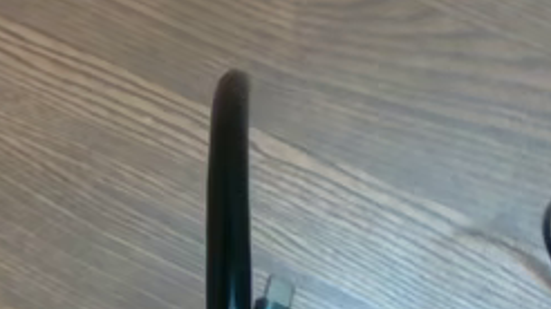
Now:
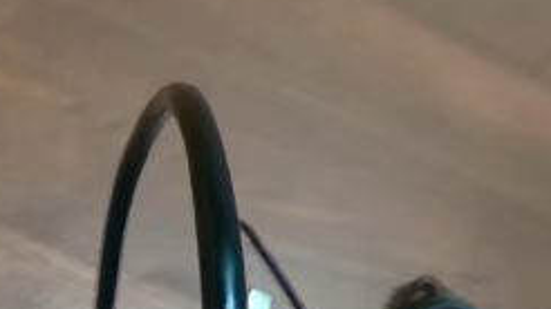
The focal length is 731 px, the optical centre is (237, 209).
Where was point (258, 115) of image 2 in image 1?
out of view
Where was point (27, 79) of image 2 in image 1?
out of view
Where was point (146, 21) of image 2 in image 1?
out of view
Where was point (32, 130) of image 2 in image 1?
out of view
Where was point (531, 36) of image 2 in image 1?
out of view
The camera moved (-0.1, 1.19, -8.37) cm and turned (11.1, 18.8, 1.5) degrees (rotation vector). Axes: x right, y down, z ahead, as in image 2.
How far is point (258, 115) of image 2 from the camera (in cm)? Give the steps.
Same point in image 1: out of view, so can't triangulate
Depth ~ 61.8 cm
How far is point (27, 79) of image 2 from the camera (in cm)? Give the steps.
Same point in image 1: out of view, so can't triangulate
Depth ~ 56.5 cm
